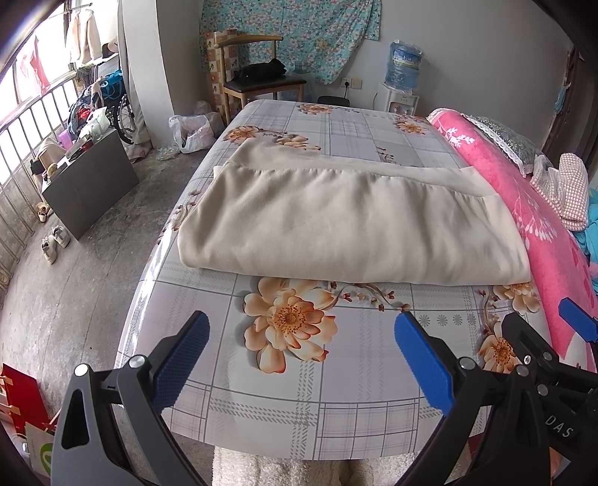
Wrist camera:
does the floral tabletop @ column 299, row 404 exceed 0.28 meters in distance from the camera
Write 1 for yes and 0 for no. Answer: 0
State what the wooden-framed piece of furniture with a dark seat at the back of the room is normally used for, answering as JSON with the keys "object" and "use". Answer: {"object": "chair", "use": "sitting on"}
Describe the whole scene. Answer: A folded beige cloth item lies across a large covered table in a room with a bare grey floor, with black and blue gripper parts in the foreground. Bright pink fabric is piled along the right side, and a patterned turquoise cloth hangs at the back. On the left, shoes and assorted belongings sit near a railing and bright windows.
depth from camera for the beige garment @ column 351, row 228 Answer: 0.244 meters.
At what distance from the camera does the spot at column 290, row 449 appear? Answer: 0.150 meters.
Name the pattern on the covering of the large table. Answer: Flowers and plaid lines
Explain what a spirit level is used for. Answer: A spirit level is used to check whether a surface is perfectly horizontal or vertical.
